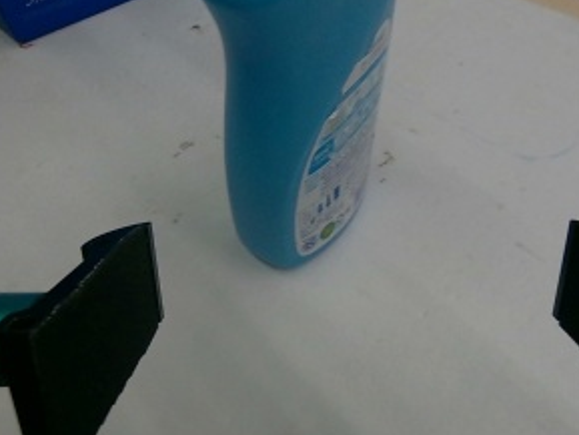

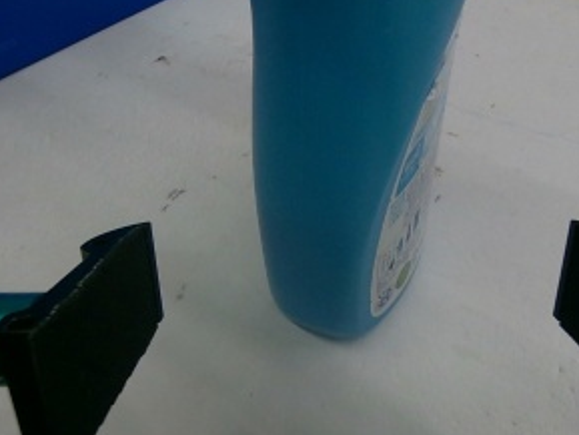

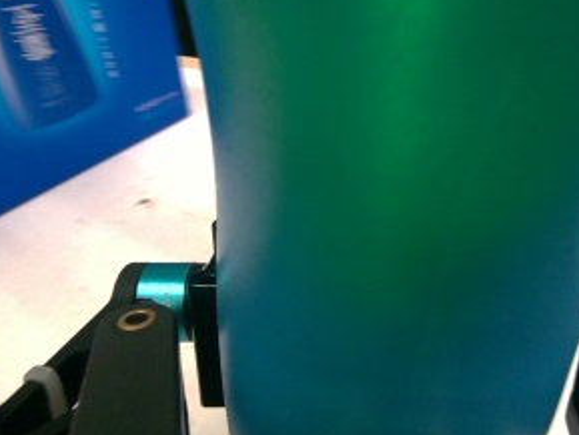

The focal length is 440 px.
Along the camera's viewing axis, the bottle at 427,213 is 4.8 centimeters out.
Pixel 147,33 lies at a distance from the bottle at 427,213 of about 37.6 centimeters.
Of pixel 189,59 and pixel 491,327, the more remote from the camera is pixel 189,59.
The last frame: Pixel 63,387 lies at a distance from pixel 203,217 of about 21.8 centimeters.
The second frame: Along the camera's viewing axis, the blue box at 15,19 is 30.1 centimeters out.
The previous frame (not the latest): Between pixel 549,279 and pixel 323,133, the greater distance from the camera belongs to pixel 549,279.
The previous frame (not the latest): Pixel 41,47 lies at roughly 32.3 centimeters from the camera.
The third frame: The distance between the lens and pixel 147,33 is 36.5 centimeters.
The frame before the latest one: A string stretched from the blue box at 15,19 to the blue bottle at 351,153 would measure 31.0 centimeters.
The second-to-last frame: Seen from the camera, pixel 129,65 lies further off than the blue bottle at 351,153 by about 21.6 centimeters.
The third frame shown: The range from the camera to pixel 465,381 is 6.1 centimeters.
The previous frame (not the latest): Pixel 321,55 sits 8.6 centimeters from the camera.
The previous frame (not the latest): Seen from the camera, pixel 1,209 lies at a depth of 22.3 centimeters.
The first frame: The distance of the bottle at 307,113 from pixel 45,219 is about 18.1 centimeters.
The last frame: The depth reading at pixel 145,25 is 36.2 centimeters.
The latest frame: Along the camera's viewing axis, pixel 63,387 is 7.6 centimeters out.
